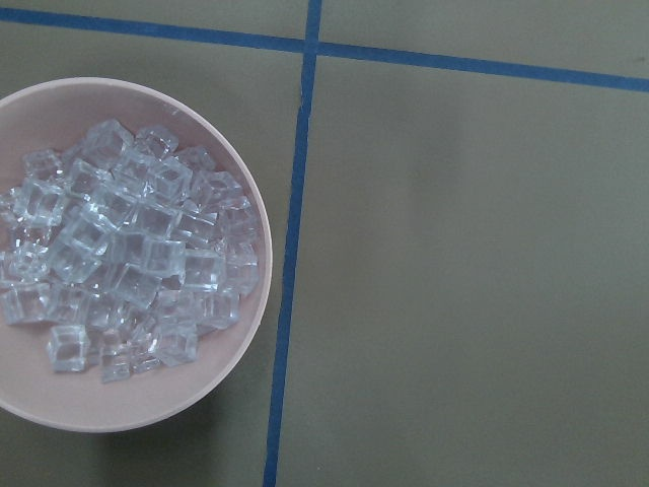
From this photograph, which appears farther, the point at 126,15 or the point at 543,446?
the point at 543,446

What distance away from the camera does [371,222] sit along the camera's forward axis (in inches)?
14.57

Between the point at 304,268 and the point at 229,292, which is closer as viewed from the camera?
the point at 229,292

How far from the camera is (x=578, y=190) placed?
376 mm

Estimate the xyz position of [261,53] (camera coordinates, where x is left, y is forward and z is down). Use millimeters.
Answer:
(49, 359, -145)

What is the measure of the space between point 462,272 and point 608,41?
0.217 metres

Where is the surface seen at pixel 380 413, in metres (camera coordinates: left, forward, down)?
(-0.044, 0.379, 0.138)

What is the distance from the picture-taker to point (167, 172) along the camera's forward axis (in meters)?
0.308

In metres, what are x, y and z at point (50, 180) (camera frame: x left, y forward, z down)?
(0.181, 0.307, -0.041)

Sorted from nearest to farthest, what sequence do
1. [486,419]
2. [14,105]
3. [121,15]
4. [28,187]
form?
[14,105]
[28,187]
[121,15]
[486,419]

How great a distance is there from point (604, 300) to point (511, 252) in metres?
0.089

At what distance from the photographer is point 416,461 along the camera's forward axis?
0.382 m

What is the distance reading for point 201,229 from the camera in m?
0.313

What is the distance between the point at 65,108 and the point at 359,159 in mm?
203

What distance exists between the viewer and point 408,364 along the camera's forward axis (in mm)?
378

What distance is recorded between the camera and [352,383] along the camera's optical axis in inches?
14.81

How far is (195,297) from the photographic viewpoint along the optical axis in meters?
0.314

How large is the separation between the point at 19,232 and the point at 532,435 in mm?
415

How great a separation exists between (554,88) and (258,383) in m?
0.331

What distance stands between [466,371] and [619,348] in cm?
12.8

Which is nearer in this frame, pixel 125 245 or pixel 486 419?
pixel 125 245

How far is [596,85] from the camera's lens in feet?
1.222

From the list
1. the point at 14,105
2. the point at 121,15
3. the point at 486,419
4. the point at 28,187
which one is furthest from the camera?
the point at 486,419
